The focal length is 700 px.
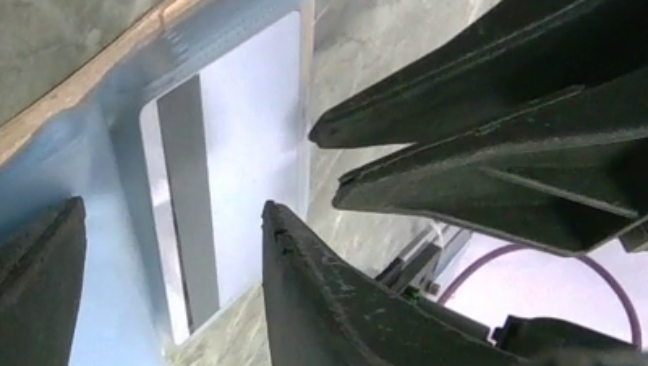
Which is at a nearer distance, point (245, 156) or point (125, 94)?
point (125, 94)

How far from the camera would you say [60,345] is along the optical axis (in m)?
0.125

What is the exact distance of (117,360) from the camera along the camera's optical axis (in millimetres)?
173

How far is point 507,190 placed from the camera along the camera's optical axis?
203 mm

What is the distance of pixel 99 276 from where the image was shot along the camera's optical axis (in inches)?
6.11

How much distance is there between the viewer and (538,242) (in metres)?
0.211

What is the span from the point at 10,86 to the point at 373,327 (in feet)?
0.267

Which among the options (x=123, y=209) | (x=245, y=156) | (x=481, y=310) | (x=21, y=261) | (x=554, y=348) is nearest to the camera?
(x=21, y=261)

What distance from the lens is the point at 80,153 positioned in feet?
0.451

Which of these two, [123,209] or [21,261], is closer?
[21,261]

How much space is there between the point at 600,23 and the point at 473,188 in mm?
51

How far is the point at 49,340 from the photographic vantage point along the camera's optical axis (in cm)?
11.4

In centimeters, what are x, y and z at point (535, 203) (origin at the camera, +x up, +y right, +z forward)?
(-0.5, 5.8, 21.3)

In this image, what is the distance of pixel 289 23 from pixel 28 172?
76 mm

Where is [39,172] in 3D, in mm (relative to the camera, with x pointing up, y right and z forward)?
(2, -56, 131)

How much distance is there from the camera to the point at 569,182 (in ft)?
0.637

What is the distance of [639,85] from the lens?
0.552ft

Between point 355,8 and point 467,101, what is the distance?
8.4cm

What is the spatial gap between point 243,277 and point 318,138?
0.164ft

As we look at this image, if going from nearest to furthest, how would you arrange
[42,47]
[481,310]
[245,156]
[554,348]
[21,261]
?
[21,261]
[42,47]
[245,156]
[554,348]
[481,310]

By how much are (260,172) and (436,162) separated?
0.047 m

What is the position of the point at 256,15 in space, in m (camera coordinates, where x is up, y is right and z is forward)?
(0.040, -0.016, 0.166)

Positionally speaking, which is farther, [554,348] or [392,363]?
[554,348]
